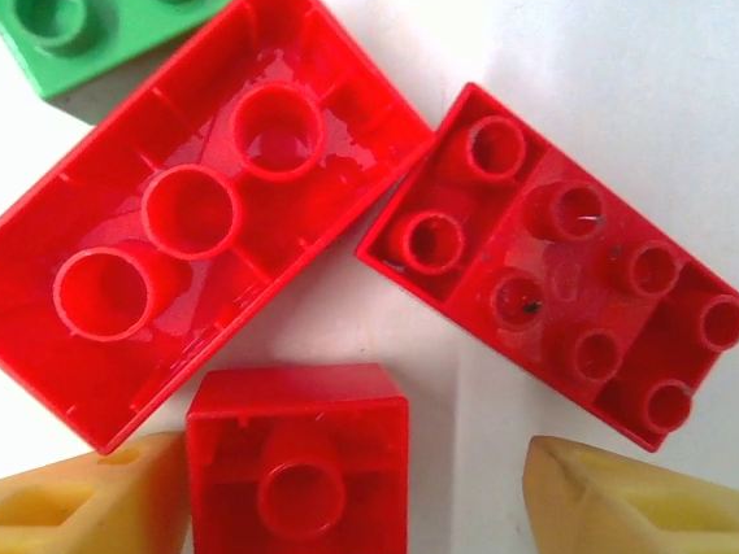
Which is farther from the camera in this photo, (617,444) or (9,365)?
(617,444)

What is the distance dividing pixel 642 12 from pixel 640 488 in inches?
3.45

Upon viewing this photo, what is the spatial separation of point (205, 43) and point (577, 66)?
7.1cm

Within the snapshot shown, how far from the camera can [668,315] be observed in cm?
9.0

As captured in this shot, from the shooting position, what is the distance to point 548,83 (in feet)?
0.323

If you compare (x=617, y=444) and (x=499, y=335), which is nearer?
(x=499, y=335)

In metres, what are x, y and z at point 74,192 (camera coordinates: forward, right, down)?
(0.068, -0.040, -0.012)

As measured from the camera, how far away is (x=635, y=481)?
2.91 inches

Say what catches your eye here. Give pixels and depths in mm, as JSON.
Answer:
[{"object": "small red brick", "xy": [299, 463], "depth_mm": 70}]

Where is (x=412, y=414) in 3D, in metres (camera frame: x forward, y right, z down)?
(0.101, 0.008, 0.027)

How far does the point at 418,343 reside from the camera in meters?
0.100

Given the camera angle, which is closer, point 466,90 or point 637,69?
point 466,90

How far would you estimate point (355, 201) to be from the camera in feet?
0.244

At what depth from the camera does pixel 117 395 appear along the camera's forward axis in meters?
0.073

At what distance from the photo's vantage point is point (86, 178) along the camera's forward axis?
6.8 centimetres

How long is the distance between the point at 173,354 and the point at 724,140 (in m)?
0.115

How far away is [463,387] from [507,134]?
5.0cm

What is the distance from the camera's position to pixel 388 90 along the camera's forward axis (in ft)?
0.228
